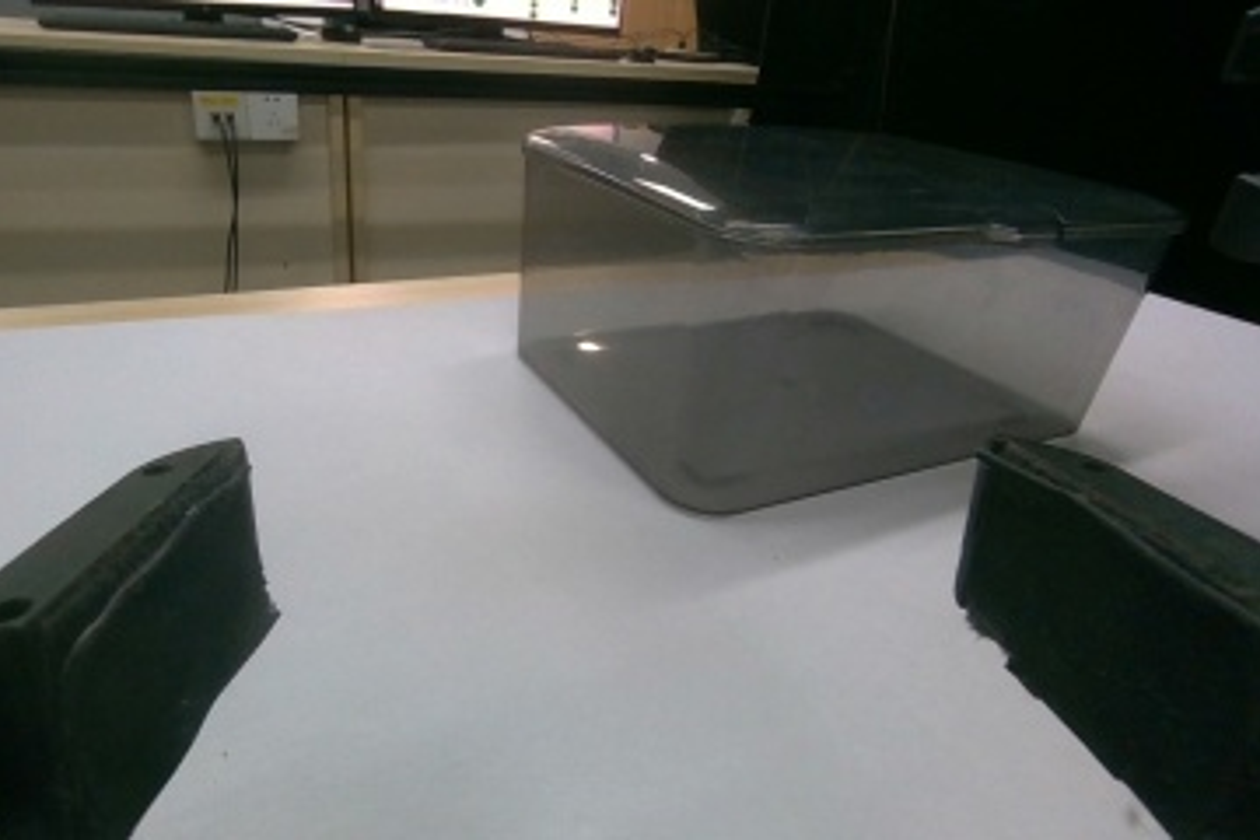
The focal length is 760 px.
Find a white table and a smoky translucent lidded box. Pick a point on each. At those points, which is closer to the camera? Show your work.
White table: at (369, 435), depth ≈ 29.8 cm
Smoky translucent lidded box: at (820, 316), depth ≈ 23.7 cm
Comparison: 23.7 < 29.8
Closer: smoky translucent lidded box
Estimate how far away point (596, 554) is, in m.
0.243
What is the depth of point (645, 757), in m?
0.179
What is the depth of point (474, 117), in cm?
149.6
